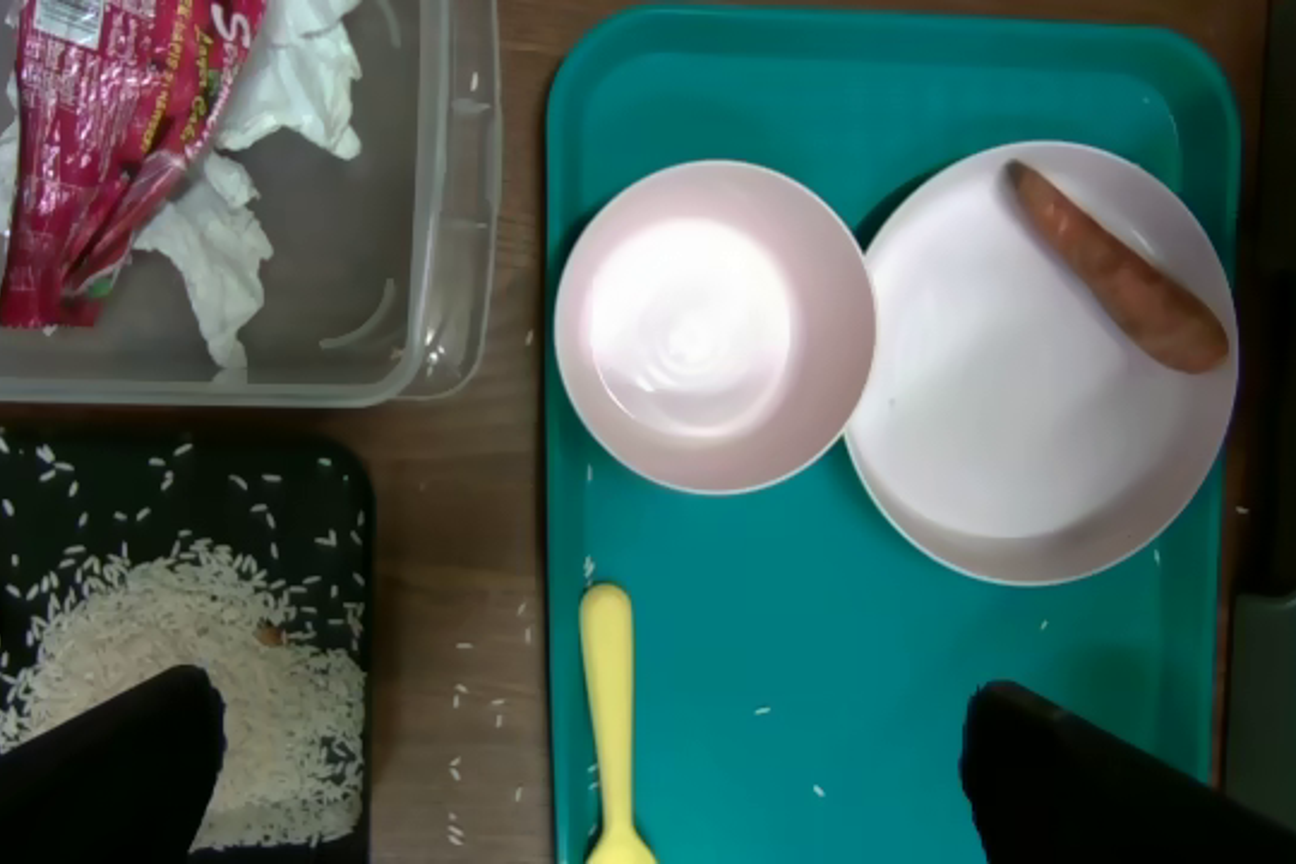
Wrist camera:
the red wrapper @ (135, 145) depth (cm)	25
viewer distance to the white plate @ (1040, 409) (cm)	35
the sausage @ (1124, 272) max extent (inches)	4
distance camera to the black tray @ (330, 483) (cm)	31
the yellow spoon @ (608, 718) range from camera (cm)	32
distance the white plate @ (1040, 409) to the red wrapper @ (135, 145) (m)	0.37
